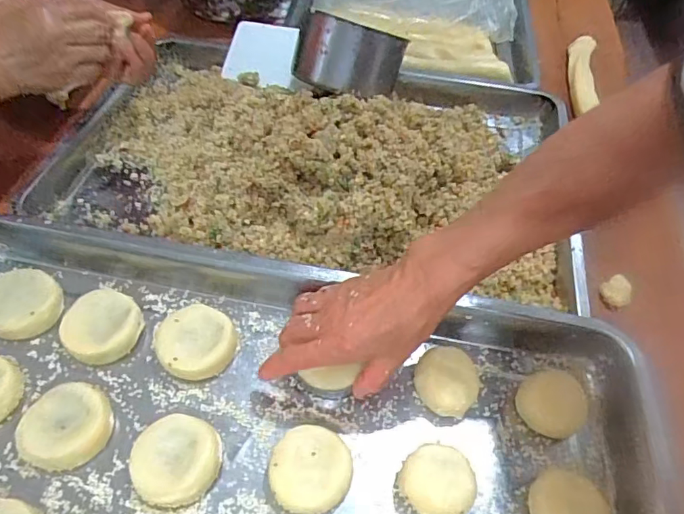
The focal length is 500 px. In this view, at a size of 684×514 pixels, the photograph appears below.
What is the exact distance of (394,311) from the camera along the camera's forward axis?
337 millimetres

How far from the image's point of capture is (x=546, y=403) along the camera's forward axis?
41.1 centimetres

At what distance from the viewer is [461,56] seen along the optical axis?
799 mm

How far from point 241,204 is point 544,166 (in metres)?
0.309

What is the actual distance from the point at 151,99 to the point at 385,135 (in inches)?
14.41

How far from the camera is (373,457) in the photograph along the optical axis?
0.377 m

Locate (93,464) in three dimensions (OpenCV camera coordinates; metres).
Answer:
(-0.183, 0.152, 0.363)

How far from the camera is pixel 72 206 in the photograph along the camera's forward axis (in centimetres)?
55.5

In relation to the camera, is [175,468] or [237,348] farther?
[237,348]

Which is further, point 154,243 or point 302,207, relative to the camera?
point 302,207

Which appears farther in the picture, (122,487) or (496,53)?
(496,53)

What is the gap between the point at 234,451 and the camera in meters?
0.373

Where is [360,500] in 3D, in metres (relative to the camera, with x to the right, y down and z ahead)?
(0.013, 0.176, 0.357)

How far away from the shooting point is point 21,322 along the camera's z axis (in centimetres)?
39.9

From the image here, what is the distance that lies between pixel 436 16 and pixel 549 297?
1.786ft

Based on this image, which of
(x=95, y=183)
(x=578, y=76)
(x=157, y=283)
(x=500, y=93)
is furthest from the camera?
(x=578, y=76)

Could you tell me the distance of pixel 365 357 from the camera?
1.144 ft

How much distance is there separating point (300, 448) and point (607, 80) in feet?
2.871

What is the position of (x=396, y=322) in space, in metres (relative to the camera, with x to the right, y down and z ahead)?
(0.037, 0.045, 0.338)

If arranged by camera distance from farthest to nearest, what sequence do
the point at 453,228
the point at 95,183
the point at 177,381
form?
1. the point at 95,183
2. the point at 177,381
3. the point at 453,228

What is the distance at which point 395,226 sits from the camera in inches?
20.87

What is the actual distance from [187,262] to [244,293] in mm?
56

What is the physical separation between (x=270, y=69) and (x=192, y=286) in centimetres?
45.4
